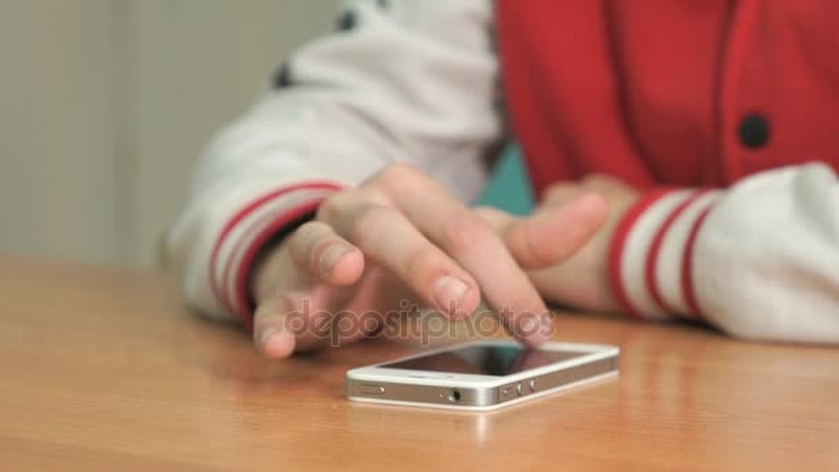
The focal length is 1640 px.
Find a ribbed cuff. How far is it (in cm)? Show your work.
Pixel: (255, 238)
Edge pixels: (215, 296), (305, 182)
Size in the image = √((305 − 215)² + (296 − 182)²) = 145 px
True size ≈ 6.6 cm
Distance = focal length × true size ÷ size in the image = 1640 × 6.6 ÷ 145 = 74.6 cm
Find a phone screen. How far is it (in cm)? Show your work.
Pixel: (485, 360)
Edge pixels: (381, 366), (584, 354)
Size in the image = √((584 − 381)² + (366 − 354)²) = 203 px
True size ≈ 7.6 cm
Distance = focal length × true size ÷ size in the image = 1640 × 7.6 ÷ 203 = 61.4 cm
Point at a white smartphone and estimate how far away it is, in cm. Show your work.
Pixel: (482, 374)
Edge pixels: (347, 388), (617, 360)
Size in the image = √((617 − 347)² + (388 − 360)²) = 271 px
True size ≈ 9.7 cm
Distance = focal length × true size ÷ size in the image = 1640 × 9.7 ÷ 271 = 58.7 cm
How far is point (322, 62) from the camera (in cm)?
97.5
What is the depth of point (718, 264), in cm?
72.7
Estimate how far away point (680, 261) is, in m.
0.749
